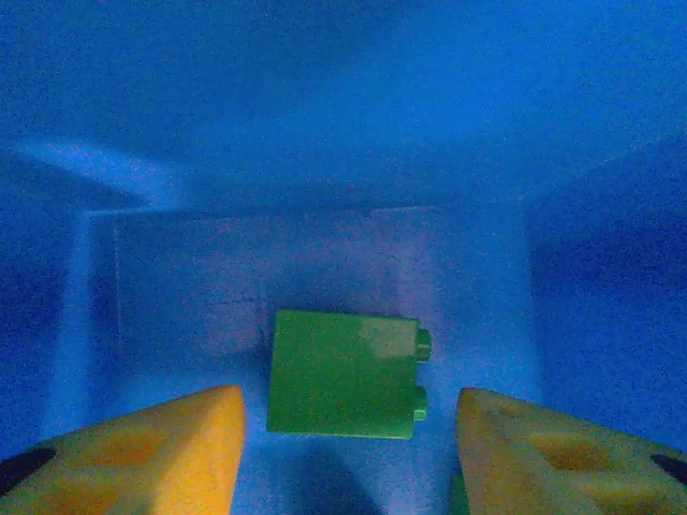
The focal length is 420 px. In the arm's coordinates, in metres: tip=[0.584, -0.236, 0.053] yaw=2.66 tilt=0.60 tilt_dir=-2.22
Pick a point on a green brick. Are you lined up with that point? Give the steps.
Green brick: at (341, 373)
Going straight down, the gripper lands at: (342, 395)
Error right in the image ≈ -0.001 m
Error up in the image ≈ 0.005 m
Image right, in the arm's axes = (cos(yaw), sin(yaw)) = (cos(2.66), sin(2.66)) = (-0.886, 0.463)
Image up, in the arm's axes = (-sin(yaw), cos(yaw)) = (-0.463, -0.886)
Move = error right * image right + error up * image up = -0.001 * (-0.886, 0.463) + 0.005 * (-0.463, -0.886) = (-0.001, -0.005) m
Goal = tip + move = (0.584, -0.236) + (-0.001, -0.005) = (0.583, -0.241) m
Distance to move = sqrt((-0.001)^2 + (-0.005)^2) = 0.005 m
Lined up (within 0.02 m)? 0.005 < 0.02, so yes
